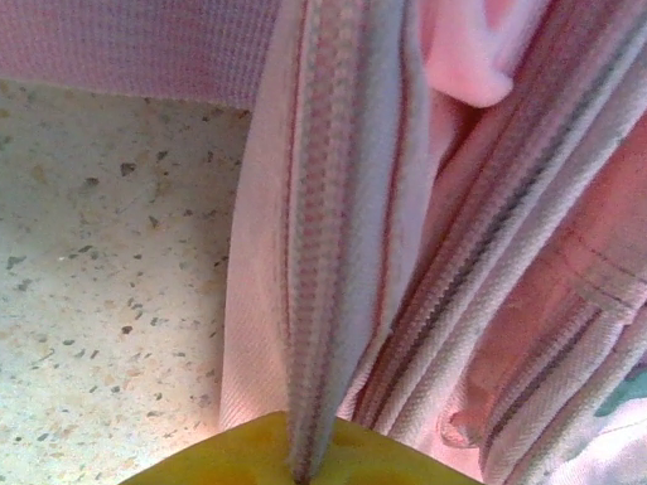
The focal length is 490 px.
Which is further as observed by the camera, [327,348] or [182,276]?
[182,276]

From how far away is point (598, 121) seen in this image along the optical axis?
90 millimetres

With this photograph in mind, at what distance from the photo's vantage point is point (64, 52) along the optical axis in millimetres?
71

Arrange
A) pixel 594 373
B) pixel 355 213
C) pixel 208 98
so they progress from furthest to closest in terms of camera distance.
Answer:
pixel 594 373 > pixel 208 98 > pixel 355 213

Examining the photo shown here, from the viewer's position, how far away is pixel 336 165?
2.61 inches

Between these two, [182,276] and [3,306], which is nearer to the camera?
[3,306]

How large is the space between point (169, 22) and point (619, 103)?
7.8cm

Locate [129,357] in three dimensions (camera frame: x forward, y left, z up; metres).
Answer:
(0.109, 0.045, -0.026)

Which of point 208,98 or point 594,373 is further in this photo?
point 594,373

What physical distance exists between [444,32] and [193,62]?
42 millimetres

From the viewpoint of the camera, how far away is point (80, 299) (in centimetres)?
9.3

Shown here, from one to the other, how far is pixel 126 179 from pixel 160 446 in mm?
84

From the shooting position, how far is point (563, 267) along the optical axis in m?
0.112

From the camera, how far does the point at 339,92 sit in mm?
64

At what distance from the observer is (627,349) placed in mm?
109

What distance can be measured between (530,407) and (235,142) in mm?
92

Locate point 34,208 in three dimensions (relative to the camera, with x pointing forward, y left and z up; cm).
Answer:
(7.9, 4.8, 0.6)

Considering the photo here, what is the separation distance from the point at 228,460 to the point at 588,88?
0.273 feet

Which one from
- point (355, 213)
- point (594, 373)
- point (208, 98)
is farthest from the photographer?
point (594, 373)

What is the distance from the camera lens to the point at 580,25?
0.276 feet

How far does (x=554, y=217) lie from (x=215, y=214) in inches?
2.71

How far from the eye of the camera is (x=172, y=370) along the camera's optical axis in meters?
0.122

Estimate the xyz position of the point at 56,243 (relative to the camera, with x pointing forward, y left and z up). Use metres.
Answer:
(0.084, 0.047, 0.000)
